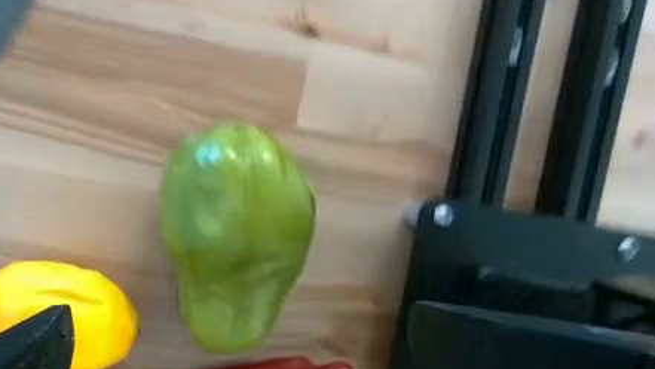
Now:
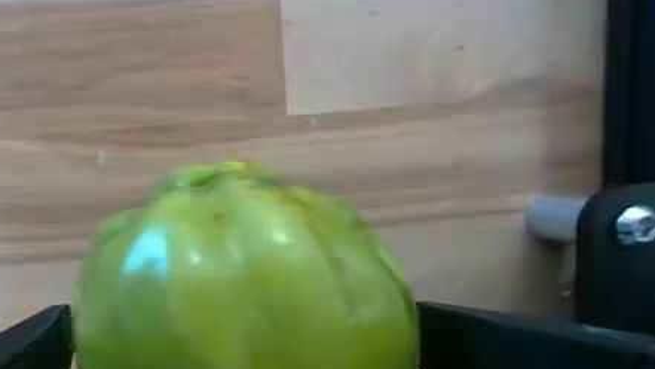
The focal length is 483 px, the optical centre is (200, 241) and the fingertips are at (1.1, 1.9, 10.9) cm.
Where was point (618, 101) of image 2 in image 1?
[454, 162]
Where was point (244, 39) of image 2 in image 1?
[285, 84]
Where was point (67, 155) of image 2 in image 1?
[182, 115]
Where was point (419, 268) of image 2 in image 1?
[342, 223]
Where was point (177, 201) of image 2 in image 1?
[226, 131]
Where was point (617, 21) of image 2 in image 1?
[461, 124]
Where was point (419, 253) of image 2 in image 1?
[343, 215]
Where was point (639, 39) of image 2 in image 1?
[468, 135]
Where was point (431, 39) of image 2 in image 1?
[373, 109]
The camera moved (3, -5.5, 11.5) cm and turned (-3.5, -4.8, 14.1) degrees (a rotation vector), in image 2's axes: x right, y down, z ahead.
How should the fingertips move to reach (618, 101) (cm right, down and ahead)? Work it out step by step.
Same point in image 1: (454, 162)
Lens distortion: small
With the camera's turn undone = (454, 162) rotated by (3.5, 4.8, -14.1) degrees = (479, 58)
Shift in x = 479 - 618 = -139 px
Pixels from centre = 479 - 200 = 279 px
Depth = (focal length * move right - pixels from centre * move ahead) / shift = (483 * 3 - 279 * 11.5) / (-139) = (1449 - 3208.5) / (-139) = -1759.5 / (-139) = 12.7 cm
Right of the camera ≈ 11.2 cm
Down from the camera ≈ -3.7 cm
From the fingertips = (right, down, depth) - fingertips = (11.2, -3.7, 12.7) - (1.1, 1.9, 10.9) = (10.1, -5.6, 1.8) cm
Between the fingers? no
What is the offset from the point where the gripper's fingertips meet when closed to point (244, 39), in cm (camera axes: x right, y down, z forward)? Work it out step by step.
Same point in image 1: (285, 84)
Lens distortion: small
With the camera's turn undone = (285, 84) rotated by (3.5, 4.8, -14.1) degrees = (283, 26)
Shift in x = 283 - 244 = 39 px
Pixels from centre = 283 - 200 = 83 px
Depth = (focal length * move right - pixels from centre * move ahead) / shift = (483 * 3 - 83 * 11.5) / 39 = (1449 - 954.5) / 39 = 494.5 / 39 = 12.7 cm
Right of the camera = (x - centre x) * depth / focal length = (244 - 200) * 12.7 / 483 = 1.2 cm
Down from the camera = (y - centre y) * depth / focal length = (39 - 241) * 12.7 / 483 = -5.3 cm
From the fingertips = (right, down, depth) - fingertips = (1.2, -5.3, 12.7) - (1.1, 1.9, 10.9) = (0.1, -7.2, 1.8) cm
Between the fingers? no
